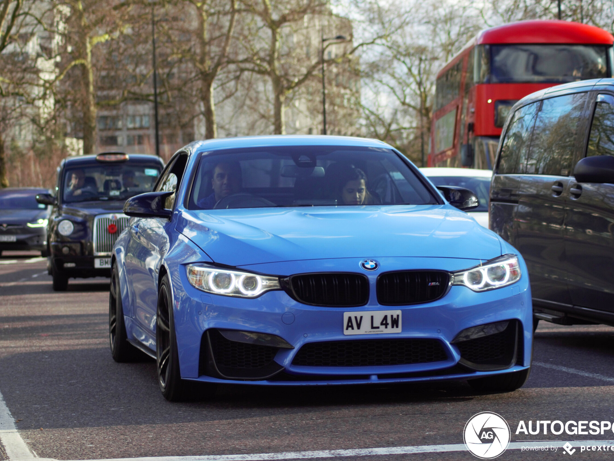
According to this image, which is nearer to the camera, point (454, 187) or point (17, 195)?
point (454, 187)

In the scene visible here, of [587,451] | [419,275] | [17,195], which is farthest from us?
[17,195]

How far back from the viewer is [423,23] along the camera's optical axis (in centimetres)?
5685

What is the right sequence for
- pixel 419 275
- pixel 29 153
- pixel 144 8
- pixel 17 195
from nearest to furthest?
pixel 419 275, pixel 17 195, pixel 144 8, pixel 29 153

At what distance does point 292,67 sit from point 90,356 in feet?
138

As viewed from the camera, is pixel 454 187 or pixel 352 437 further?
pixel 454 187

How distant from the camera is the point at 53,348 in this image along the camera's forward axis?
8666 millimetres

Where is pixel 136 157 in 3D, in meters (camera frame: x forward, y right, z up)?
(16.26, -2.65, 1.14)

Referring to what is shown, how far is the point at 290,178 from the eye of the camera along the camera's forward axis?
21.6ft

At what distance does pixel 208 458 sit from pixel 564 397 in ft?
7.35

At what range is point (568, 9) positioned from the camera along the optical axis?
3698cm

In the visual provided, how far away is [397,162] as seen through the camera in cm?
685

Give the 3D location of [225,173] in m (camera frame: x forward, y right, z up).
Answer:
(6.58, -0.51, 0.36)

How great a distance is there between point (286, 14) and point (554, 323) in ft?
130

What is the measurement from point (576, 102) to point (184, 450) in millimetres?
4831

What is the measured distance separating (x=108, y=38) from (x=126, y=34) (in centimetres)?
121

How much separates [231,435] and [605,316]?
358cm

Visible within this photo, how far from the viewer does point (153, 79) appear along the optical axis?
1794 inches

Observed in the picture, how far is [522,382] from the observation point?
5674mm

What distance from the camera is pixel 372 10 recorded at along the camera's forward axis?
176 ft

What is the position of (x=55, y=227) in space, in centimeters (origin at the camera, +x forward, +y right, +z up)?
(1546, -373, 4)

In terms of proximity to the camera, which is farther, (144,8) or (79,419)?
(144,8)

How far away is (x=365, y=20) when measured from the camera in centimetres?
5314
